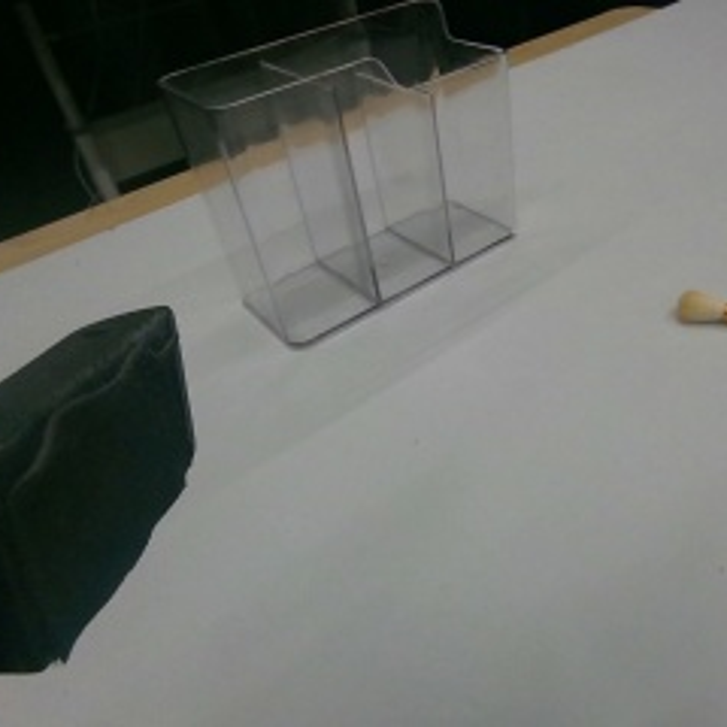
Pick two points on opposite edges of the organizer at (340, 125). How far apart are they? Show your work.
Physical size: about 12.9 cm
Edges: (212, 218), (506, 112)
Size in pixels = sqrt((506 - 212)^2 + (218 - 112)^2) = 313 px
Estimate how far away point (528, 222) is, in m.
0.335
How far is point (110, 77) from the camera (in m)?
1.485
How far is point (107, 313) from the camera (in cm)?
31.7
